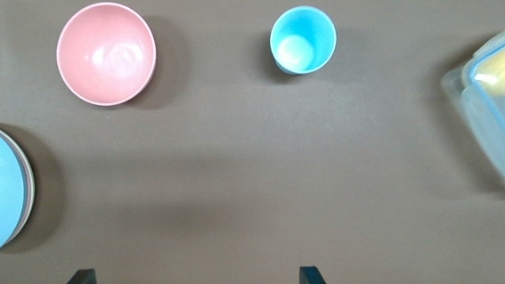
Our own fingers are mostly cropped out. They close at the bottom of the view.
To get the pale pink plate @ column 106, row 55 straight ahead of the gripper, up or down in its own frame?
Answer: Up
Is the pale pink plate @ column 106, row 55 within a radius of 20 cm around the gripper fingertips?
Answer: No
